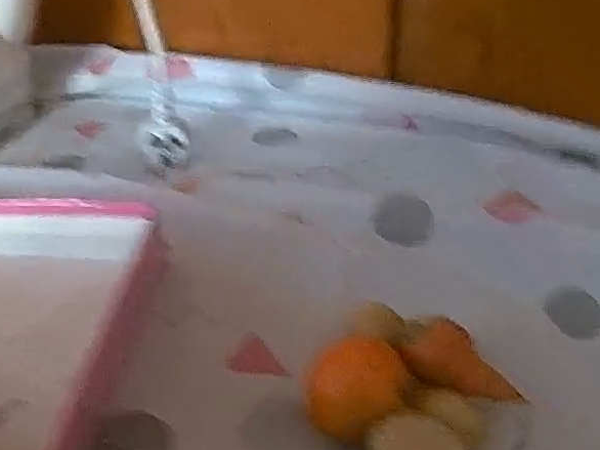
Q1. If arms enter from the left and right edges of the photo and the nearer arm always does the grasp, should the right arm take the small yellow-tan fruit located at (442, 404)?
A1. yes

Q2. Relative to the small yellow-tan fruit located at (442, 404), is the camera's pointing error a leftward one?
A2. yes

